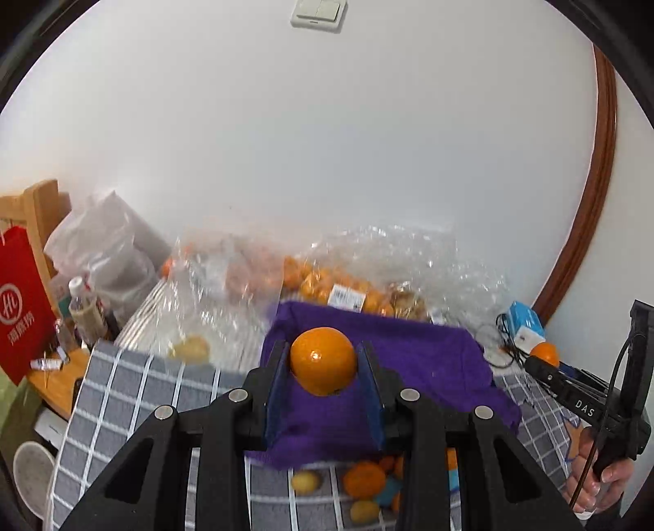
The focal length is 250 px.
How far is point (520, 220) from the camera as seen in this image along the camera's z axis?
44.6 centimetres

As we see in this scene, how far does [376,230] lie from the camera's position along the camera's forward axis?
0.409 metres

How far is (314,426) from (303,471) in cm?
5.7

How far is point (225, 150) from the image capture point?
38.4 cm

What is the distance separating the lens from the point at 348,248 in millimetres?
430

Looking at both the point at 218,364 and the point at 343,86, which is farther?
the point at 343,86

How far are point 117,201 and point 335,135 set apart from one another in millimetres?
400

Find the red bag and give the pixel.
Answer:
(18,310)

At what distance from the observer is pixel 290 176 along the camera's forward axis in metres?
0.415

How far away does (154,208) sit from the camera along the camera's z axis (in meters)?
0.434

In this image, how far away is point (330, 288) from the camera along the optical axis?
0.421m

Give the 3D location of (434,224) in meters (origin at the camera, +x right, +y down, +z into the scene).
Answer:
(0.224, -0.119, 0.461)

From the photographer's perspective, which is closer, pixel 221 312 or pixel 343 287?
pixel 221 312

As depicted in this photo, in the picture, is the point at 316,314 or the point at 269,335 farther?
the point at 316,314

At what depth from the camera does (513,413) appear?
246 mm

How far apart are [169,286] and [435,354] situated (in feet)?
1.359

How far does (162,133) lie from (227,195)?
0.200 metres

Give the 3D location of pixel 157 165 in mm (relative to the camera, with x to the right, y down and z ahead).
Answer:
(-333, -238, 385)

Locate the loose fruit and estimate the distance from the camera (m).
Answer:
(364,478), 0.178 m
